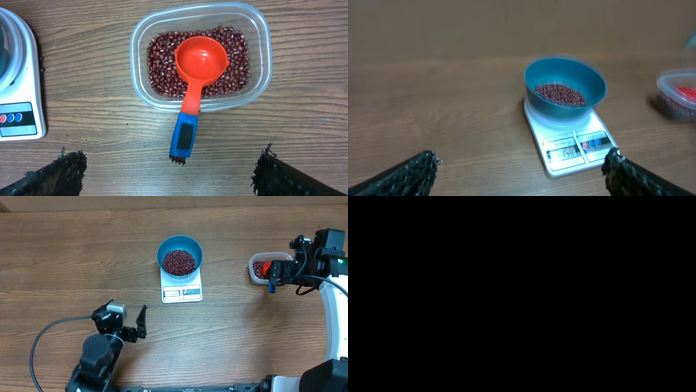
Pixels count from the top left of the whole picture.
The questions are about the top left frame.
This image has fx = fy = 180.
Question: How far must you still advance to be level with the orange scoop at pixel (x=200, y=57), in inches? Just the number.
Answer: 6

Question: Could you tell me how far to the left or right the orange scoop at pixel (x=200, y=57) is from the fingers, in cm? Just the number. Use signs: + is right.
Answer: +4

